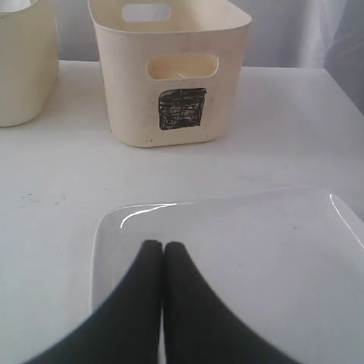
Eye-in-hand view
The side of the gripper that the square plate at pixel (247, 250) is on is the right.
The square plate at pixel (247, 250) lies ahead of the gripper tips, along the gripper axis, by 19.1 centimeters.
